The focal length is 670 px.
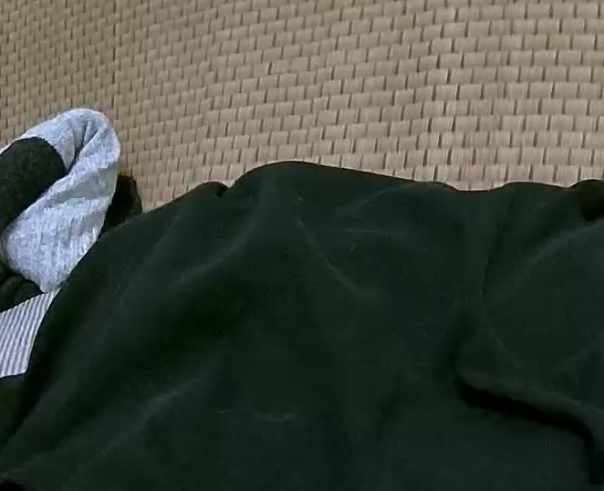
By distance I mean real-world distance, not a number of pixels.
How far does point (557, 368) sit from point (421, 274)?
0.171ft

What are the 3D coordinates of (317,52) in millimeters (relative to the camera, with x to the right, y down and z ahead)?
(7, -166, 563)

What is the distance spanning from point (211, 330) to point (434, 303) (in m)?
0.07

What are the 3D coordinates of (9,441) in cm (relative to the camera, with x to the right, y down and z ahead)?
(-10.0, 5.8, 20.4)

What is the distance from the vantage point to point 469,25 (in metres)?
0.49

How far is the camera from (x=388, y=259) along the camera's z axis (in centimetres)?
20.3

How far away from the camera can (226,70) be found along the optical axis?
608 mm

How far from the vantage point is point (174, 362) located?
0.616ft

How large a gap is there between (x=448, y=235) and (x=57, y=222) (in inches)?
16.85

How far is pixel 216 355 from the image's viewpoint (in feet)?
0.63

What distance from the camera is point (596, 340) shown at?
0.17 metres

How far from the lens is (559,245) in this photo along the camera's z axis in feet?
0.66

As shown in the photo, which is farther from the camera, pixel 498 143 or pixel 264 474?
pixel 498 143

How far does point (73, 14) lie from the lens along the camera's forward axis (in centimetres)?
70.6

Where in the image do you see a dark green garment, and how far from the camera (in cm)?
(314, 350), 18.2 cm

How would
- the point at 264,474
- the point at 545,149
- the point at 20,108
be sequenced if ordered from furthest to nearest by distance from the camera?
the point at 20,108 > the point at 545,149 > the point at 264,474

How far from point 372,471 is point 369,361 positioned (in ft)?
0.11

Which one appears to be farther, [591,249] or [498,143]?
[498,143]
